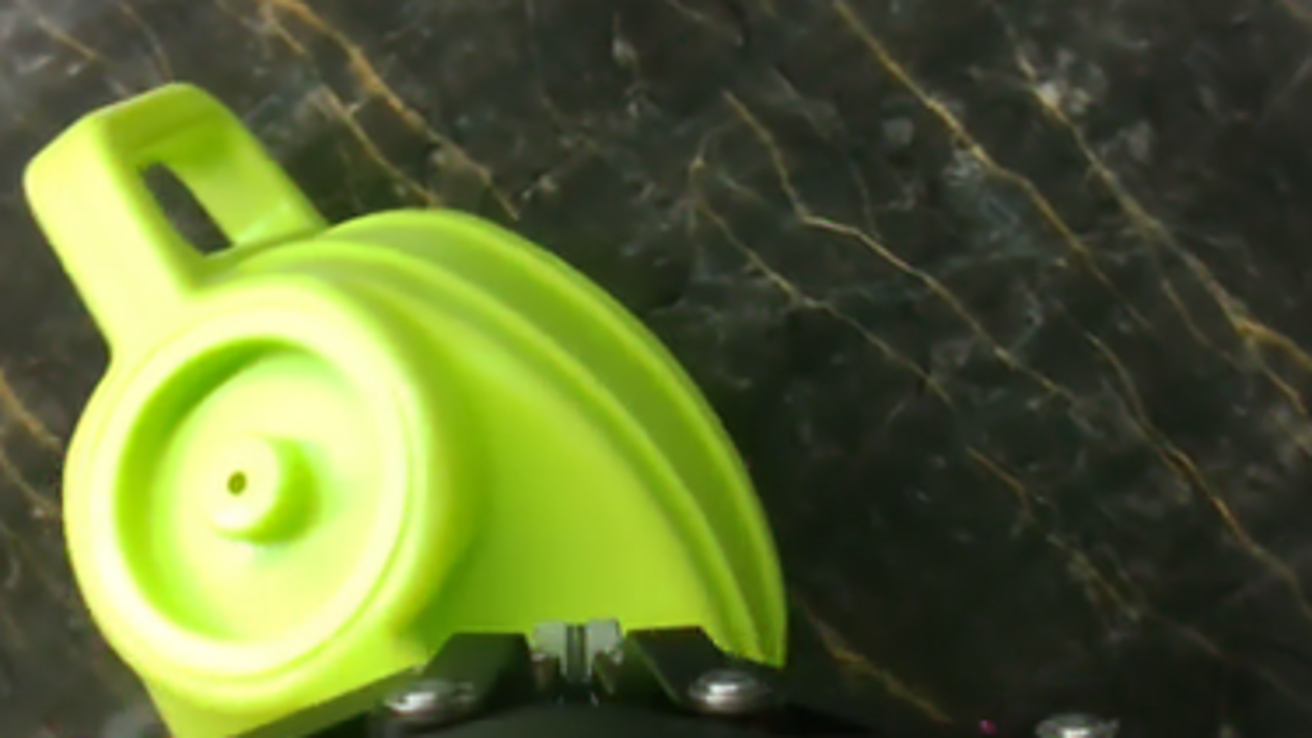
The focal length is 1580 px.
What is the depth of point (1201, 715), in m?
0.452
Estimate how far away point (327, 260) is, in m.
0.342
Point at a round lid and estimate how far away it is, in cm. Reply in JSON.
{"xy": [264, 526], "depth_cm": 30.3}
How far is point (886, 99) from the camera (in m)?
0.454
